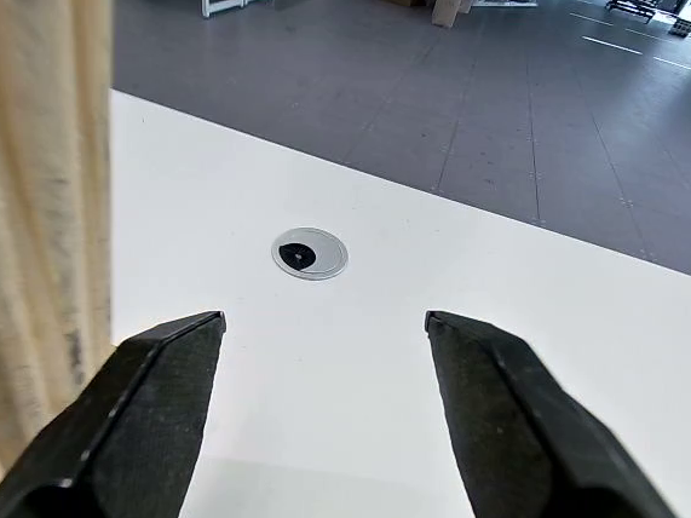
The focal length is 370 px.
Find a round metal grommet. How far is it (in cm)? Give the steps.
Pixel: (310, 253)
Endpoints: (272, 254), (346, 254)
Span in the image = 346 - 272 = 74 px
Physical span ≈ 5.7 cm
Distance from the camera = focal length × physical span / span in the image = 370 × 5.7 / 74 = 28.5 cm
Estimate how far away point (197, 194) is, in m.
0.310
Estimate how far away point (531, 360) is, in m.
0.067
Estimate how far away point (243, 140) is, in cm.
37.3
